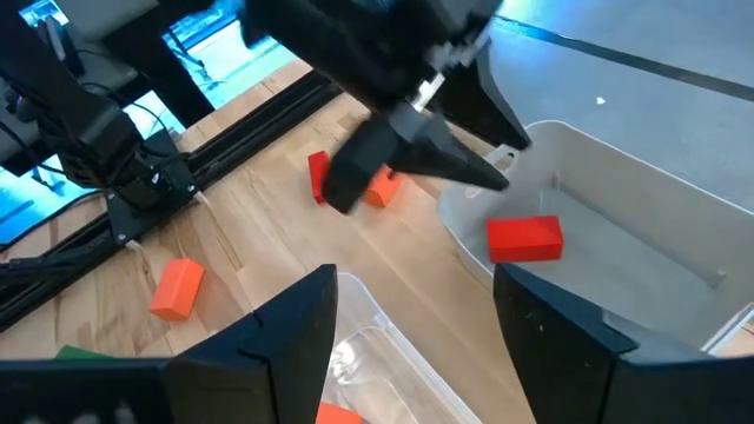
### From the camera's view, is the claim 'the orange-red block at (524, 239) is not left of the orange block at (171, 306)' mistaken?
No

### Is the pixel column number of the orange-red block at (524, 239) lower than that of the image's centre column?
No

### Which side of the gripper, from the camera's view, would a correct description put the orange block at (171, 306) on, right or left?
Left

